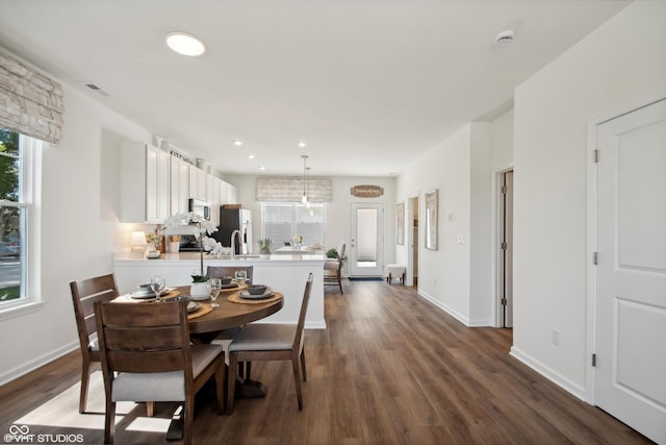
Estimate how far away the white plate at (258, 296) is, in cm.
219.9
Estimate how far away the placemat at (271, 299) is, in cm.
216.6
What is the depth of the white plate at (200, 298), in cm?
217.6
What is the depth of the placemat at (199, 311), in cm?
188.8
